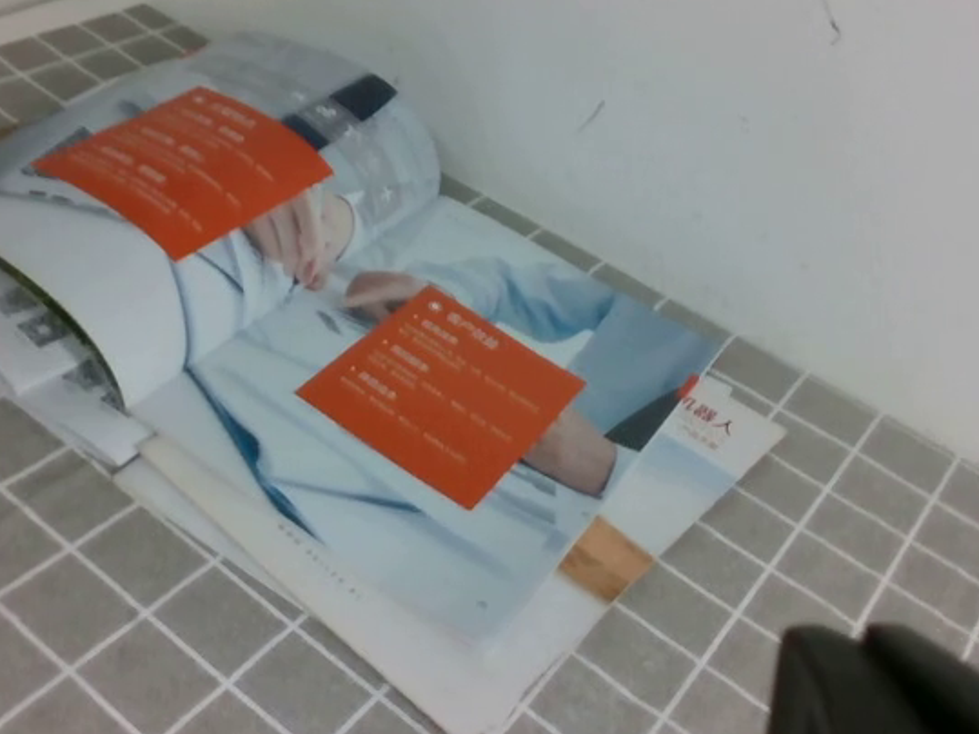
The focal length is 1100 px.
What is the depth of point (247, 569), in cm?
47.4
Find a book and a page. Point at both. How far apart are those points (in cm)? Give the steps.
Book: pixel (438, 389), depth ~ 57.2 cm
Page: pixel (186, 169), depth ~ 59.0 cm
Offset across the image ~ 17.9 cm
Depth offset = 59.0 - 57.2 = 1.8 cm
Straight-line distance = sqrt(offset across the image**2 + depth offset**2) = sqrt(17.9**2 + 1.8**2) = 18.0 cm
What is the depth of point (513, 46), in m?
0.678
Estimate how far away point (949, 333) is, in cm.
59.8
